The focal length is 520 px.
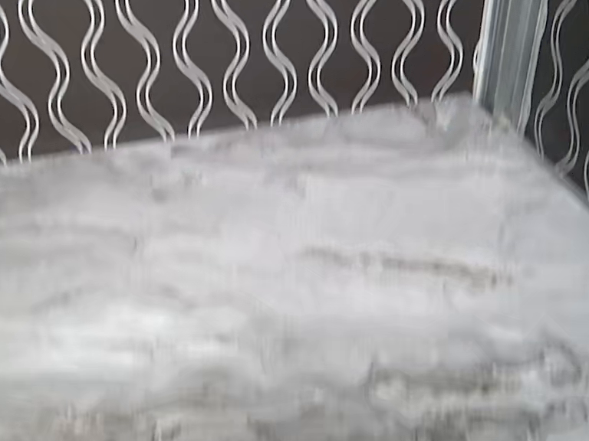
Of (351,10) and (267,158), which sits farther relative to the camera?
(351,10)

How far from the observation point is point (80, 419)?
0.24m

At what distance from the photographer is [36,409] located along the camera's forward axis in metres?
0.25

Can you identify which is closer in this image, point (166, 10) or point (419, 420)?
point (419, 420)

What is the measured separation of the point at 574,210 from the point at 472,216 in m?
0.06

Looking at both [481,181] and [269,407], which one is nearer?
[269,407]

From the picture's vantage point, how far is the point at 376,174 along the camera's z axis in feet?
1.28

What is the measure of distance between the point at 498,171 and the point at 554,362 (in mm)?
165

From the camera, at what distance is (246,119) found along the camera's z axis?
0.50 metres

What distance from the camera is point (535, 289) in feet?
0.95

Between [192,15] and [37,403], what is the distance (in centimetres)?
32.7

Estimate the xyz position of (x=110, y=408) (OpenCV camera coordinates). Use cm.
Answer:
(-8.9, 8.5, 24.4)

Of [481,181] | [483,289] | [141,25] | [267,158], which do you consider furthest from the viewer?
[141,25]

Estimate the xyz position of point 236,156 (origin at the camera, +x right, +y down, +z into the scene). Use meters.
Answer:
(-0.050, -0.050, 0.426)

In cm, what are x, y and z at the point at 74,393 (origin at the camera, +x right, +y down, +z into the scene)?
(-11.0, 8.1, 25.3)

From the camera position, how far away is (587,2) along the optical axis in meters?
0.41

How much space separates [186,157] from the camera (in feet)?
1.42

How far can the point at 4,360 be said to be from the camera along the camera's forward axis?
0.892 feet

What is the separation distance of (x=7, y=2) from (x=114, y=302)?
285 millimetres

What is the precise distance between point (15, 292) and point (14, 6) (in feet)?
0.82

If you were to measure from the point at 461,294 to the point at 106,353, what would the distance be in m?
0.20

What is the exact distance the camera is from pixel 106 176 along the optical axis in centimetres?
41.7

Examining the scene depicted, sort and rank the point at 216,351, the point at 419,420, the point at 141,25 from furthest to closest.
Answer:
1. the point at 141,25
2. the point at 216,351
3. the point at 419,420
